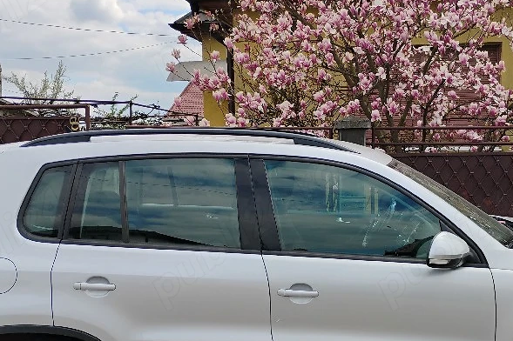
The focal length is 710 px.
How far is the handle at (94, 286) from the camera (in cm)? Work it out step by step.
Edges: (73, 286), (116, 288)
True span ≈ 19.9 cm
Span in pixels = √((116 − 73)² + (288 − 286)²) = 43 px
Distance from the camera = focal length × true span / span in pixels = 710 × 19.9 / 43 = 328.6 cm
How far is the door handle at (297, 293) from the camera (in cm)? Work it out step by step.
Edges: (276, 292), (318, 294)
True span ≈ 19.6 cm
Span in pixels = √((318 − 276)² + (294 − 292)²) = 42 px
Distance from the camera = focal length × true span / span in pixels = 710 × 19.6 / 42 = 331.3 cm
